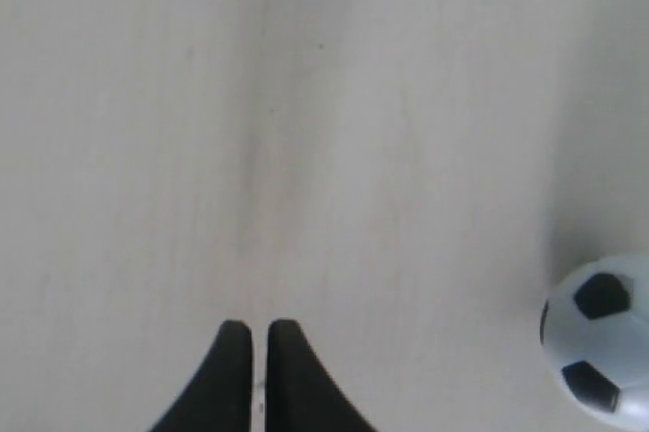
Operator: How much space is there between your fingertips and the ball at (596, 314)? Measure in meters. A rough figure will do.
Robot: 0.06 m.
